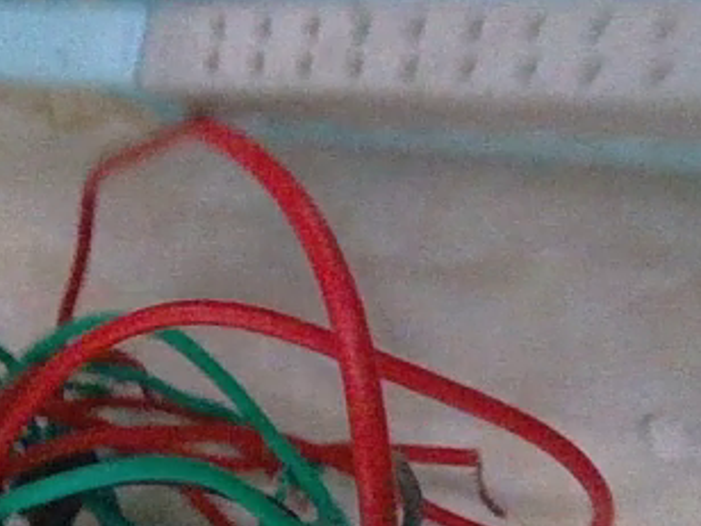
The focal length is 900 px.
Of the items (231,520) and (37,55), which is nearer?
(37,55)

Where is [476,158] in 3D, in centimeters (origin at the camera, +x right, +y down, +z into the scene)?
(2.5, -2.1, 18.0)

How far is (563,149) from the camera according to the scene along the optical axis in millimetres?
168

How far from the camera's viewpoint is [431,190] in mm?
184

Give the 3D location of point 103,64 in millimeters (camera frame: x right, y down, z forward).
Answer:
(-31, -25, 114)

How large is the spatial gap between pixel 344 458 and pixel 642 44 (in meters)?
0.114

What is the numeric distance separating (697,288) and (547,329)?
1.10 inches

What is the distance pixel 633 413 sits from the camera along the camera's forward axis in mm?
158

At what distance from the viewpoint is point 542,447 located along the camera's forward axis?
15.5 centimetres

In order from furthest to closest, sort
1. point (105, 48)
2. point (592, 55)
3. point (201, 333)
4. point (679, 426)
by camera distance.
point (201, 333) > point (679, 426) > point (105, 48) > point (592, 55)

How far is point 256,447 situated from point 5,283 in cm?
10.1

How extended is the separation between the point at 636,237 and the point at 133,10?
0.321ft

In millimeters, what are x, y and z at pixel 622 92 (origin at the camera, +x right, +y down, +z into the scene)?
(26, -16, 84)

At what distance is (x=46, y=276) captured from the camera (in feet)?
0.746

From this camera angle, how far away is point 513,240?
0.174 meters

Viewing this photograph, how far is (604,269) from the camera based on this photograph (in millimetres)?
165

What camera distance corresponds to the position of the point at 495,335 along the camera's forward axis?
17.2cm

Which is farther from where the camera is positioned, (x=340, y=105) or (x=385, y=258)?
(x=385, y=258)

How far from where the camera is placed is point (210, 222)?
207 mm

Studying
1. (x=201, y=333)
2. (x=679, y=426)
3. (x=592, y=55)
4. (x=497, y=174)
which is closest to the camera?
(x=592, y=55)

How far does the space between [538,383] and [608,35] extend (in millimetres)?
92

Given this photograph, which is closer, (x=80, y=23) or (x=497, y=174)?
(x=80, y=23)
